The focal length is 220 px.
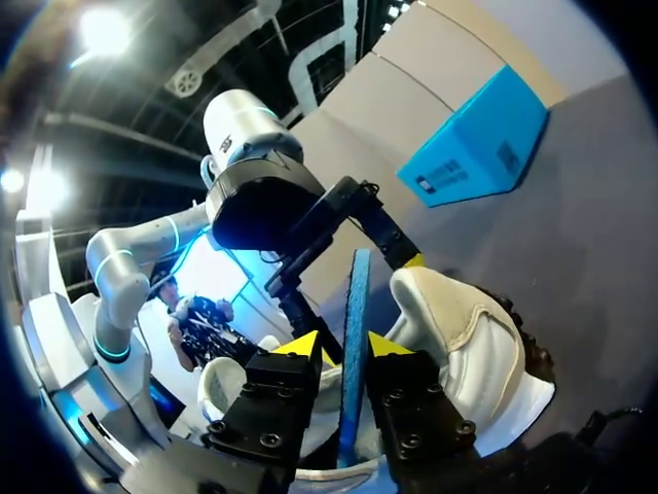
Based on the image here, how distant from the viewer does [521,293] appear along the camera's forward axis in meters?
0.143

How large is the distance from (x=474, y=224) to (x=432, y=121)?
5.885 ft

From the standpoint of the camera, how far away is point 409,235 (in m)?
0.577

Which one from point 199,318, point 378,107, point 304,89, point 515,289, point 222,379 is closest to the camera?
point 222,379

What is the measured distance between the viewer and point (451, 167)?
0.346 meters

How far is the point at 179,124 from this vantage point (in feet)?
9.865

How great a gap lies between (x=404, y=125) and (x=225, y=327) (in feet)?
7.014

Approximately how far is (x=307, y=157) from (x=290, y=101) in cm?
444.7

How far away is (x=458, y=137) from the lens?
26.5 cm

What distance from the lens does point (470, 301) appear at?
0.258 feet

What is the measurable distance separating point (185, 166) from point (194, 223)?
517.8cm

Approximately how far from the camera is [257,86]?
3.646 m

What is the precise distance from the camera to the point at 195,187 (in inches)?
177.47

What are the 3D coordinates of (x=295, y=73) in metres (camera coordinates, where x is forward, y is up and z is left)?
(3.861, 4.406, 1.173)

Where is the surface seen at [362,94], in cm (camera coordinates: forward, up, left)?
(160.3, 146.8, -17.6)

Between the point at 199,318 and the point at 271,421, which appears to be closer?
the point at 271,421

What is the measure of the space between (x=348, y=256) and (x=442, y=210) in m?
1.388

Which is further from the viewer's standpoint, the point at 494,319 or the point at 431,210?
the point at 431,210

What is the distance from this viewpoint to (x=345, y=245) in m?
1.838

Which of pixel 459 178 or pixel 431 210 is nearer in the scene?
pixel 459 178

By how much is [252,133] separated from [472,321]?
0.748ft

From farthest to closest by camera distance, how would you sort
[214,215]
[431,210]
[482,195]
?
1. [431,210]
2. [482,195]
3. [214,215]

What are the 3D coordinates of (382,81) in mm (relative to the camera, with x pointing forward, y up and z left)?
(1513, 1580, -365)
